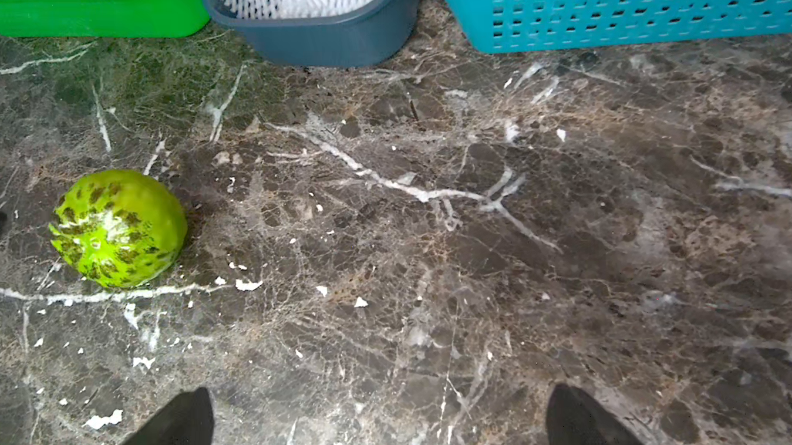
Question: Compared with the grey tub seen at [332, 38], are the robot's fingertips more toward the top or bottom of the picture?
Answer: bottom

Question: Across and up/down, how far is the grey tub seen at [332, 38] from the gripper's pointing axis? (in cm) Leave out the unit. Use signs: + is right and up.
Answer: -2.9, 5.3

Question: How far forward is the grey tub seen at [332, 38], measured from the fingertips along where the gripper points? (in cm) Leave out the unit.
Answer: 21.7

